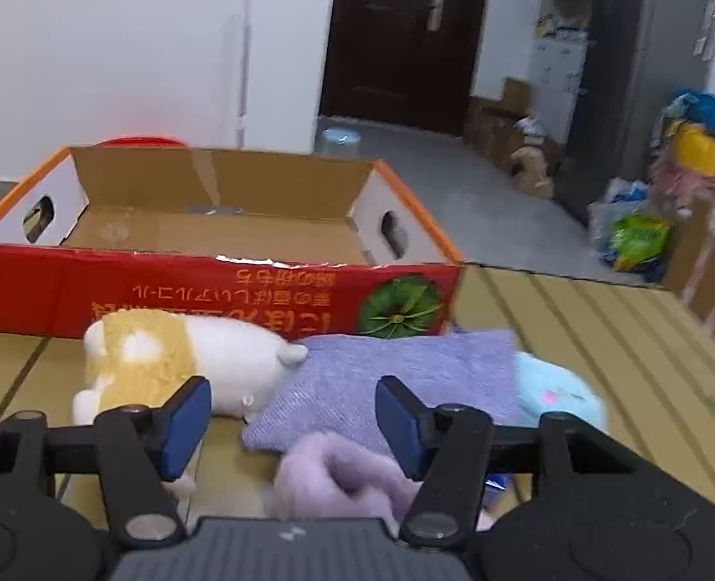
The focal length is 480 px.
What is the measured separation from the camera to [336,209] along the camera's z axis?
50.7 cm

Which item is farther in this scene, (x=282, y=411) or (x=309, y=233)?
(x=309, y=233)

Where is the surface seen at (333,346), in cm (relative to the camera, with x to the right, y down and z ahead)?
(-1.3, 3.0, 26.1)

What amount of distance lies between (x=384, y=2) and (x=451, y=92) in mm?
875

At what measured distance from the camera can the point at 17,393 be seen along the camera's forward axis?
22.8cm

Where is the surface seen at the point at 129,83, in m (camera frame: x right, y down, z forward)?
(-0.711, -0.660, 1.310)

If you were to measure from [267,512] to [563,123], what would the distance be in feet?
10.88

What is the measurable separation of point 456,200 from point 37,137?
76.85 inches

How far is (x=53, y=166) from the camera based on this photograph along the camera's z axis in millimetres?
370

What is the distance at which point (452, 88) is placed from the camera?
351.2 cm

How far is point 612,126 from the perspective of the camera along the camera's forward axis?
2.03 m

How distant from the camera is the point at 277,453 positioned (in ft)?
0.80

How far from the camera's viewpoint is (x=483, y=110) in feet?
11.07

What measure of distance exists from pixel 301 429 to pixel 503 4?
389.1 centimetres

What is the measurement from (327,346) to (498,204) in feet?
7.85

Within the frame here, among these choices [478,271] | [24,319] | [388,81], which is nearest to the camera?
[24,319]

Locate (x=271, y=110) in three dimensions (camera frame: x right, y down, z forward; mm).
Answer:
(-258, -559, 1412)

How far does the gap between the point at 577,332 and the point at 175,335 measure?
1.124 feet

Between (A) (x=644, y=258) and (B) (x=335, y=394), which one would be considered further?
(A) (x=644, y=258)

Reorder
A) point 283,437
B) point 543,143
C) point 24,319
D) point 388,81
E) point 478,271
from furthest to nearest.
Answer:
point 388,81 → point 543,143 → point 478,271 → point 24,319 → point 283,437

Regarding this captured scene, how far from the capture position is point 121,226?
42.4 centimetres

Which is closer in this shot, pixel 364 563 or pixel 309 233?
pixel 364 563

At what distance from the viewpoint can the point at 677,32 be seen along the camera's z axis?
5.575 ft
